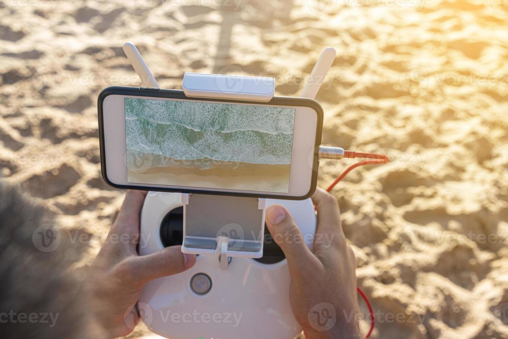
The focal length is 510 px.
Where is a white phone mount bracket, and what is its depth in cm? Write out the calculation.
Location: (216, 210)
Opposite edges: (221, 267), (232, 76)
Size in the image = √((232 − 221)² + (267 − 76)²) = 191 px
Real size ≈ 14.4 cm
Depth = focal length × real size ÷ size in the image = 510 × 14.4 ÷ 191 = 38.5 cm
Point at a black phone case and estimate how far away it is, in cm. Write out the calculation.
Location: (182, 96)
Opposite edges: (98, 122), (319, 144)
Size in the image = √((319 − 98)² + (144 − 122)²) = 222 px
Real size ≈ 15.1 cm
Depth = focal length × real size ÷ size in the image = 510 × 15.1 ÷ 222 = 34.7 cm
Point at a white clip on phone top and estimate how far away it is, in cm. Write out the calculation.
Location: (228, 86)
Opposite edges: (181, 84), (274, 90)
Size in the image = √((274 − 181)² + (90 − 84)²) = 93 px
Real size ≈ 6.2 cm
Depth = focal length × real size ÷ size in the image = 510 × 6.2 ÷ 93 = 34.0 cm
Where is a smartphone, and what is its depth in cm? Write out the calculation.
Location: (209, 143)
Opposite edges: (99, 135), (317, 152)
Size in the image = √((317 − 99)² + (152 − 135)²) = 219 px
Real size ≈ 15.4 cm
Depth = focal length × real size ÷ size in the image = 510 × 15.4 ÷ 219 = 35.9 cm
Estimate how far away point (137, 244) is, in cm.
47.3
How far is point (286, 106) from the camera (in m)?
0.347
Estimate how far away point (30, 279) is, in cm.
25.5
